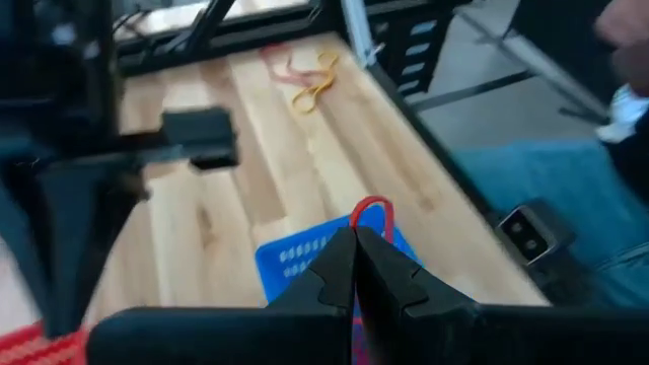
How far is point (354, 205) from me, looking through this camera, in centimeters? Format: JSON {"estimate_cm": 34.7}
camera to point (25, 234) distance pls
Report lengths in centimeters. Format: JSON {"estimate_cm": 14.5}
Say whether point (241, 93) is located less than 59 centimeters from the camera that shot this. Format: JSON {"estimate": true}
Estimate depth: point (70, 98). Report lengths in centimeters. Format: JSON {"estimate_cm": 14.7}
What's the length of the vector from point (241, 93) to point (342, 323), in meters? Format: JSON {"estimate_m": 0.454}
